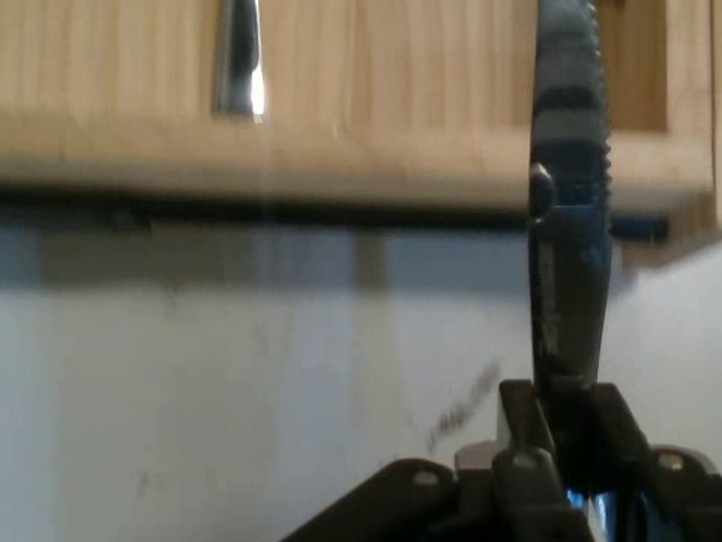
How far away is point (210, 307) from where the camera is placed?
0.39 m

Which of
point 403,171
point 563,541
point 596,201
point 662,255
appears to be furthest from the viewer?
point 662,255

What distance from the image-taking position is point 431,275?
39.1 centimetres

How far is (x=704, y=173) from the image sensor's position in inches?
12.21

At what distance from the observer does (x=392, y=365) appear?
0.38 meters

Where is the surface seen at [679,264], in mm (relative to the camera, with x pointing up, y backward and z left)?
(3, -392, -139)

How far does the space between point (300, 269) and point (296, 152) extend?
91 mm

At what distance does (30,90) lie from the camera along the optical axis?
1.209ft

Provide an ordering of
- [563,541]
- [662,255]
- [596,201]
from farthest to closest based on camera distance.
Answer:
[662,255], [596,201], [563,541]

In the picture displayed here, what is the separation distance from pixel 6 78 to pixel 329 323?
0.527 ft

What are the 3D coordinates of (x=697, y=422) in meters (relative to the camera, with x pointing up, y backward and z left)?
(-0.064, -0.381, -0.143)

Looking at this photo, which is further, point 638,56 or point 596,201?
point 638,56

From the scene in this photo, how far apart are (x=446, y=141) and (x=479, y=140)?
0.01 meters

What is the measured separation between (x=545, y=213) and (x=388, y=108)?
22.6 centimetres

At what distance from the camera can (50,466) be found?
0.37m

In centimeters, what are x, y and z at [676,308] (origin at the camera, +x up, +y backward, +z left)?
(-1.6, -39.0, -13.7)

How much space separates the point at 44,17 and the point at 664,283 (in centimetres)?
28.0

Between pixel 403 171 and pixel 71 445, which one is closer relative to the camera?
pixel 403 171

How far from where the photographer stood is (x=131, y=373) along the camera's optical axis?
15.00 inches

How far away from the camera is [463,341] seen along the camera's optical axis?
386 mm

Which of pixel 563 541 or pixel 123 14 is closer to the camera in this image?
pixel 563 541

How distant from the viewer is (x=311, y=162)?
30.9 centimetres

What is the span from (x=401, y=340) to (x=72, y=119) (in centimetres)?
15.9
